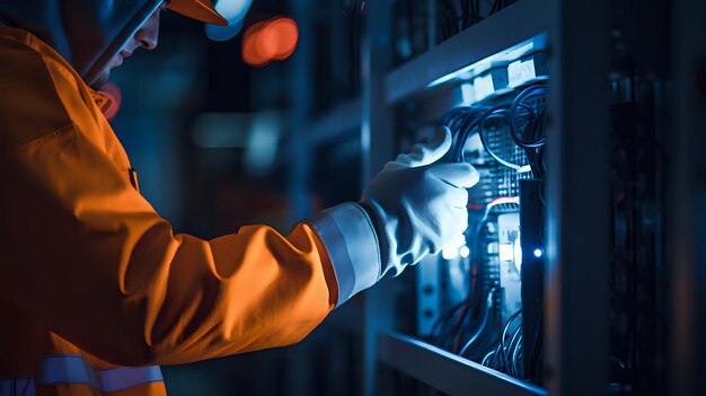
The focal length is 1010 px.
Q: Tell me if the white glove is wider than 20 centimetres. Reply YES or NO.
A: NO.
